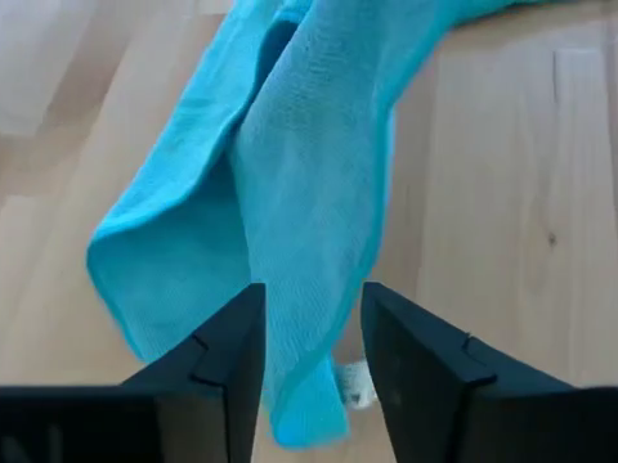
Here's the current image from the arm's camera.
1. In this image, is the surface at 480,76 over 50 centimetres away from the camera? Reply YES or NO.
NO
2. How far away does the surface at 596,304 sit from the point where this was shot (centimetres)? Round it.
about 21 centimetres
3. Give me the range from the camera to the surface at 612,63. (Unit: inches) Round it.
about 10 inches
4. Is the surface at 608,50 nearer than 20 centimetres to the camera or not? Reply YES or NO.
NO
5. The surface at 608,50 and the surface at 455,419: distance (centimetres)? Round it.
about 29 centimetres
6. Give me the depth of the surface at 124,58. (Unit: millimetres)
about 316 millimetres
